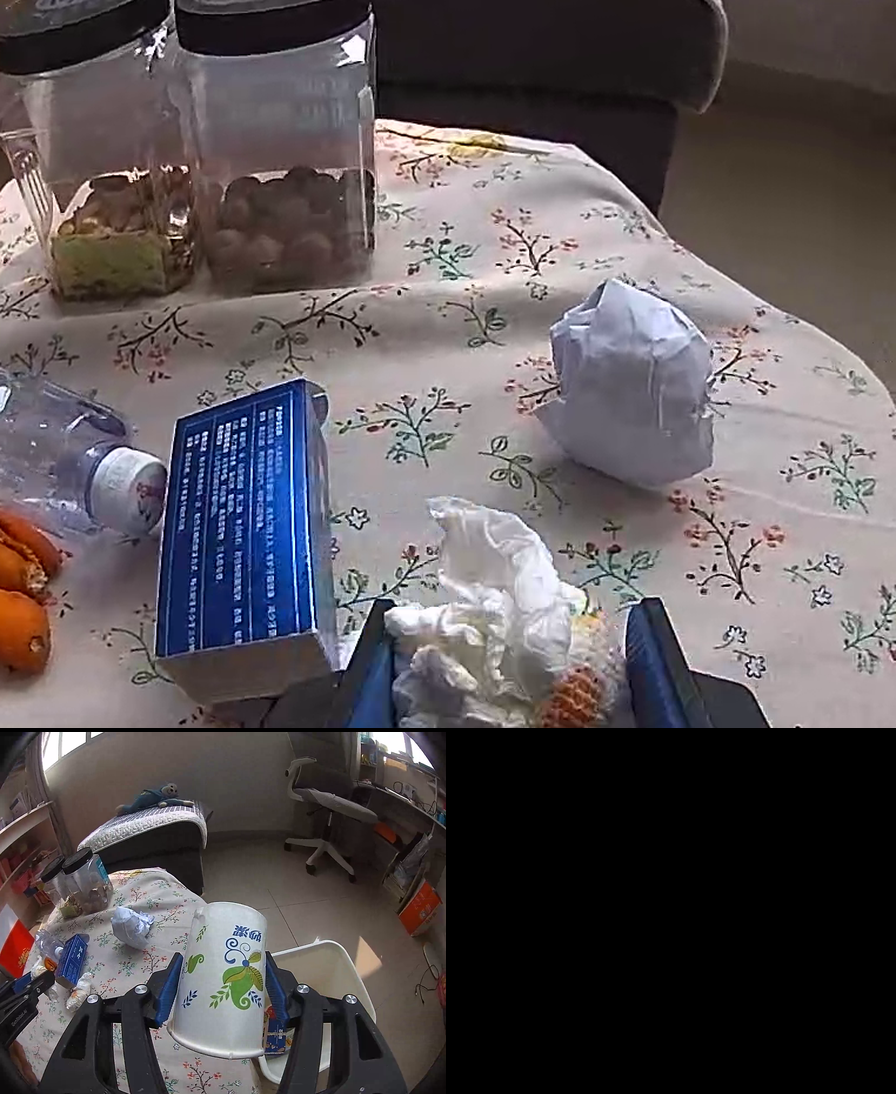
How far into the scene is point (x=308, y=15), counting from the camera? 28.0 centimeters
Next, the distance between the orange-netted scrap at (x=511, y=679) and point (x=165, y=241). 33.0 centimeters
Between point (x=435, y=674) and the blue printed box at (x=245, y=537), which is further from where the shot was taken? the blue printed box at (x=245, y=537)
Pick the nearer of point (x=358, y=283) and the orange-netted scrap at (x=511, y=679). the orange-netted scrap at (x=511, y=679)
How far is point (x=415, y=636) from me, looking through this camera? 10.4 centimeters
